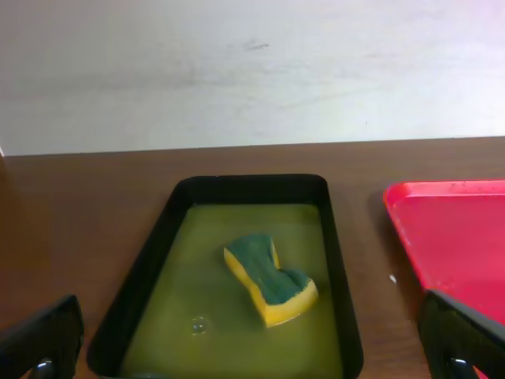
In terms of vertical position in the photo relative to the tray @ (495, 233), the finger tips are further down.
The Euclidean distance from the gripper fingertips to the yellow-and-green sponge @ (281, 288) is 20cm.
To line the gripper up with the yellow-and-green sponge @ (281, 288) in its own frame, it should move 2cm right and 13cm down.
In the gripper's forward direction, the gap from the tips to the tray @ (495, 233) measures 24cm.
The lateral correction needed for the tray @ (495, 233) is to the right.
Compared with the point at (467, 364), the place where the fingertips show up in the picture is higher.
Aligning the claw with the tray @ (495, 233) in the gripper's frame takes 26cm right and 13cm down.
